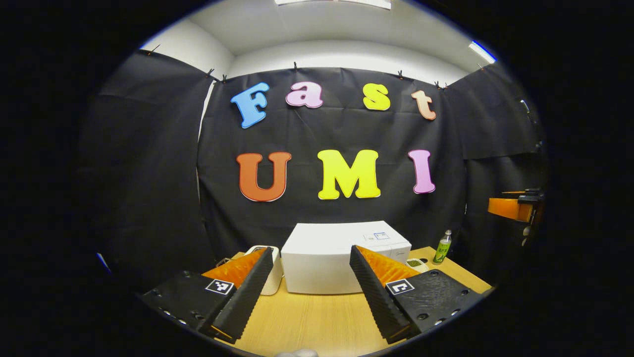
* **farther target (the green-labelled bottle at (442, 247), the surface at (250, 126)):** The surface at (250, 126)
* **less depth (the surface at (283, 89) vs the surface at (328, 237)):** The surface at (328, 237)
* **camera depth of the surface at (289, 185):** 0.798 meters
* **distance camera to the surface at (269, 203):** 0.783 meters
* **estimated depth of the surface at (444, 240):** 0.464 meters
